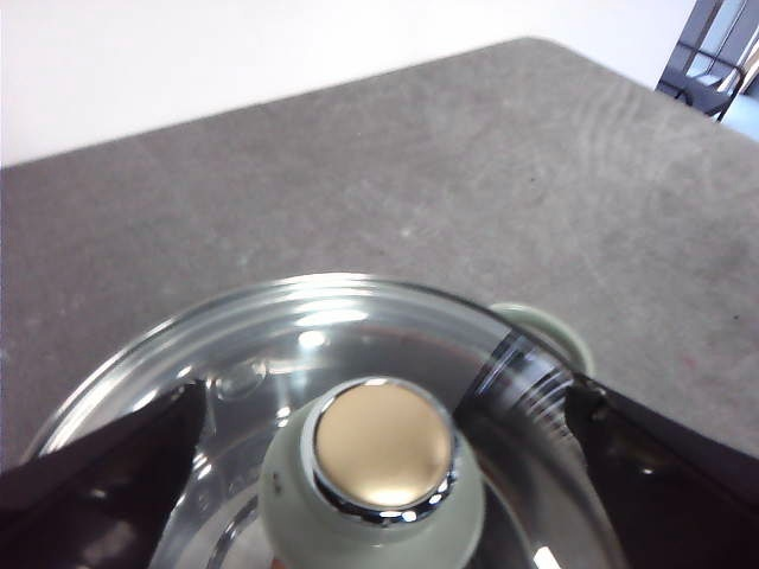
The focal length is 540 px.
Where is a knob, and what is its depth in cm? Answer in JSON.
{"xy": [382, 455], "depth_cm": 14.9}
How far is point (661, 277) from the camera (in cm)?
51.3
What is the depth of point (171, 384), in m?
0.230
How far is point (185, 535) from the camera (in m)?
0.248
